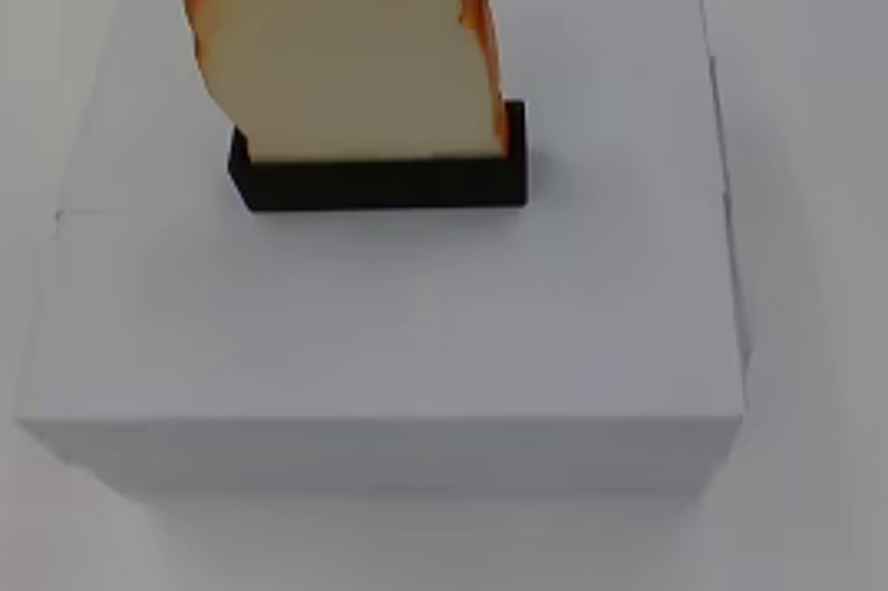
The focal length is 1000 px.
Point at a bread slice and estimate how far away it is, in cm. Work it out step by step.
Position in the image: (338, 11)
Endpoints: (197, 34), (491, 25)
Apparent size = √((491 - 197)² + (34 - 25)²) = 294 px
Real size ≈ 9.9 cm
Distance from the camera = focal length · real size / apparent size = 1000 · 9.9 / 294 = 33.7 cm
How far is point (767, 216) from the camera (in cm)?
52.7
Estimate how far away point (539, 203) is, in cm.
41.9
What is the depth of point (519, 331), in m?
0.39
